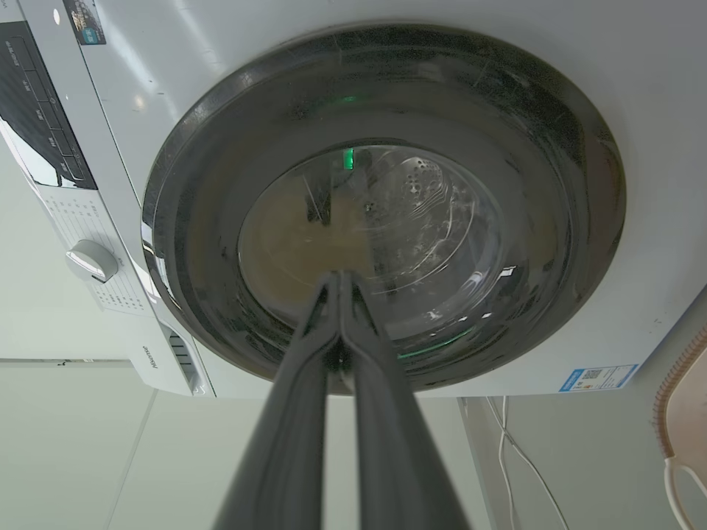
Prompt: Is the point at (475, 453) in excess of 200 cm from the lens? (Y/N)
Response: N

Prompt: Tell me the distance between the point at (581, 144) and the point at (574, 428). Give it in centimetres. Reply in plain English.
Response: The distance of the point at (581, 144) from the point at (574, 428) is about 70.9 cm.

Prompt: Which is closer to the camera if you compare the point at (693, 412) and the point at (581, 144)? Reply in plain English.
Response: Between the point at (693, 412) and the point at (581, 144), the one more in the foreground is the point at (581, 144).

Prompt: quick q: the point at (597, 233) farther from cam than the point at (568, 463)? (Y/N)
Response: N

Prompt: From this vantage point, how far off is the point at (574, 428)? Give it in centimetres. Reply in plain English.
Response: The distance from the camera to the point at (574, 428) comes out to 79.3 cm.

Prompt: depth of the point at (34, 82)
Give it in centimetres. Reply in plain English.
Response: From the viewpoint of this photo, the point at (34, 82) is 33.6 cm away.

